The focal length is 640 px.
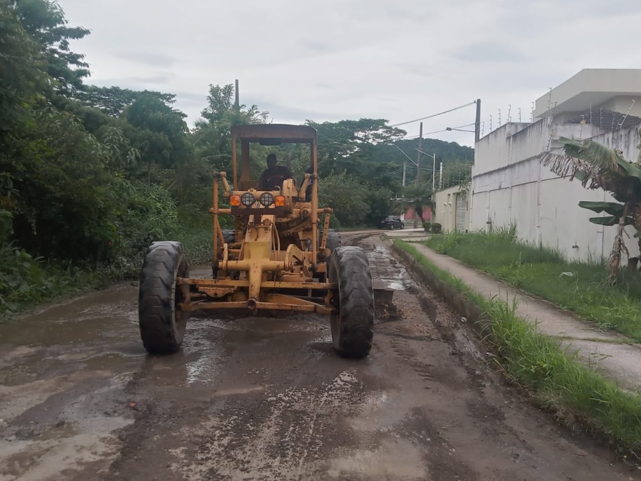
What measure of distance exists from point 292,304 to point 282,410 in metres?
1.71

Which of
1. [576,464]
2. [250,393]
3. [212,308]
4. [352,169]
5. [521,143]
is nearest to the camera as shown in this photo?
[576,464]

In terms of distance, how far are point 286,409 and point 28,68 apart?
6.42m

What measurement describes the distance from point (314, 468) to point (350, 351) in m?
2.53

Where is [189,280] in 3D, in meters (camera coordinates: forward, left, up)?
(6.55, 1.34, -0.41)

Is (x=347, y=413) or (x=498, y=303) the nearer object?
(x=347, y=413)

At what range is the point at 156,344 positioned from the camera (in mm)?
6258

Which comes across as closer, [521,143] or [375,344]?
[375,344]

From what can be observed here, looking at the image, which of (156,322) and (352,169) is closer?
(156,322)

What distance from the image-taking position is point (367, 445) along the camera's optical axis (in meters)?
4.18

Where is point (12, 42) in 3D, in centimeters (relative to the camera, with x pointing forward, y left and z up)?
(848, 406, 261)

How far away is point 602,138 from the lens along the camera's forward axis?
1131cm

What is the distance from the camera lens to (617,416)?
4.39 metres

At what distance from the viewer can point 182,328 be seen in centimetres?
691

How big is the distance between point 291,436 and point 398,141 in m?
63.6

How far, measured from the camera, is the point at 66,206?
11414 mm

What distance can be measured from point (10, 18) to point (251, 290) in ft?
17.5

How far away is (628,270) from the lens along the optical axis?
917 centimetres

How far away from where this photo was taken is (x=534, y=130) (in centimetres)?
1720

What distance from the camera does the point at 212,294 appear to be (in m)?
6.66

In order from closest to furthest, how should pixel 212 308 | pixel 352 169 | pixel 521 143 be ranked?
pixel 212 308 → pixel 521 143 → pixel 352 169

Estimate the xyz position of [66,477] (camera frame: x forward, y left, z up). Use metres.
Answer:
(3.65, 1.45, -1.35)

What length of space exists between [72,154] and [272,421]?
8.66 meters
